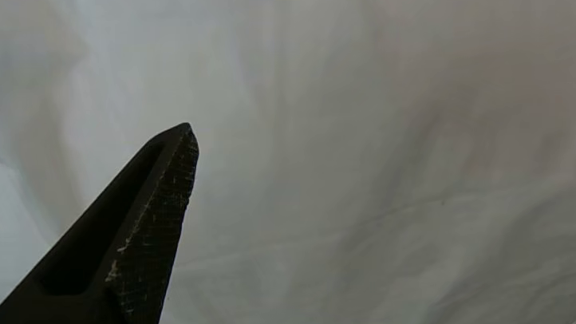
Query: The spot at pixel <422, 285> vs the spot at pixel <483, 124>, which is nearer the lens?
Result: the spot at pixel <483, 124>
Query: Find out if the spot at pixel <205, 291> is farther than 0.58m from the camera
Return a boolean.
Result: false
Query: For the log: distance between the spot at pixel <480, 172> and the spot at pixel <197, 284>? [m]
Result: approximately 0.149m
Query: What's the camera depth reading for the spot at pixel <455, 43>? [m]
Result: approximately 0.205m
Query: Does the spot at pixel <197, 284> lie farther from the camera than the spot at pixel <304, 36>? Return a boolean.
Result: true
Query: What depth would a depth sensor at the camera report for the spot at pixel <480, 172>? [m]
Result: approximately 0.210m
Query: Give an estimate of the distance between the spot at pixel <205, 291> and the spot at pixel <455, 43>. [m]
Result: approximately 0.172m
